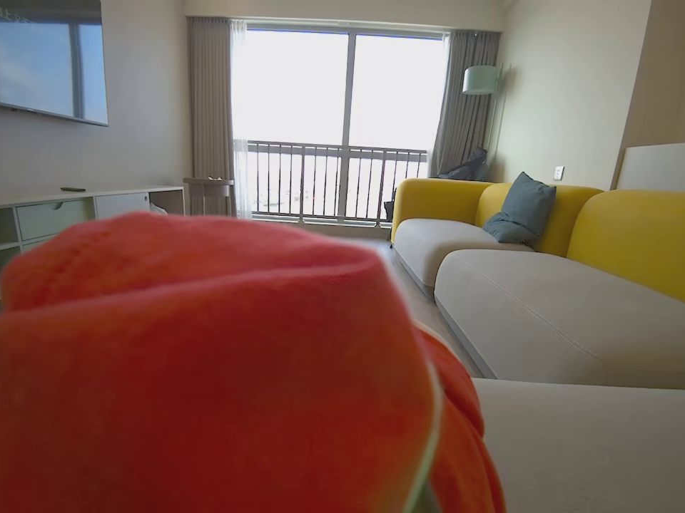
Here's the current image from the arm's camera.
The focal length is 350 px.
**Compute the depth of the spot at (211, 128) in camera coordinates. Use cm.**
Its depth is about 328.3 centimetres.

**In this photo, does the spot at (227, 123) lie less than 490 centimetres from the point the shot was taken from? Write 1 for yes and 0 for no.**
1

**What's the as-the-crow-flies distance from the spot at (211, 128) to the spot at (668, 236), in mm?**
Just about 3323 millimetres.

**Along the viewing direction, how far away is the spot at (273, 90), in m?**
Depth: 3.484 metres.

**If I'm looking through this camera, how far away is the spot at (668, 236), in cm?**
Around 113.2 centimetres.

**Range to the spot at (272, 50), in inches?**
133.6 inches.

